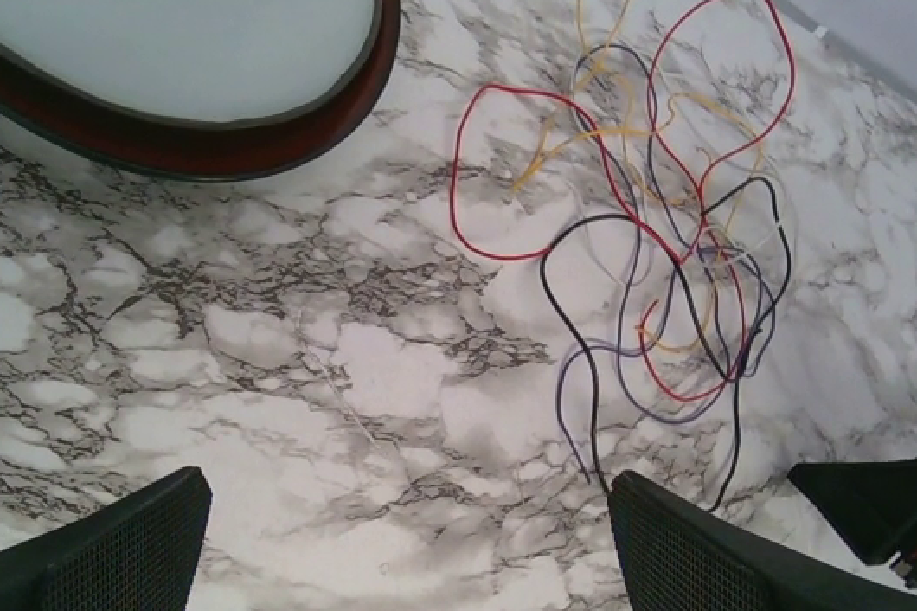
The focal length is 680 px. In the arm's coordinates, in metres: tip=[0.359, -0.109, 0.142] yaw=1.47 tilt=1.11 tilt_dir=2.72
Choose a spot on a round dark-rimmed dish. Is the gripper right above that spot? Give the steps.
Round dark-rimmed dish: at (123, 141)
Spot straight below the gripper: (213, 483)
Offset right in the picture ≈ -0.043 m
Offset up in the picture ≈ 0.117 m
Picture right, in the arm's axes = (cos(yaw), sin(yaw)) = (cos(1.47), sin(1.47)) = (0.101, 0.995)
Picture up, in the arm's axes = (-sin(yaw), cos(yaw)) = (-0.995, 0.101)
Move = offset right × picture right + offset up × picture up = -0.043 × (0.101, 0.995) + 0.117 × (-0.995, 0.101) = (-0.121, -0.031) m
Target = tip + move = (0.359, -0.109) + (-0.121, -0.031) = (0.238, -0.140) m
Length of the move = √((-0.121)² + (-0.031)²) = 0.125 m
Lined up (within 0.02 m)? 0.125 ≥ 0.02, so no
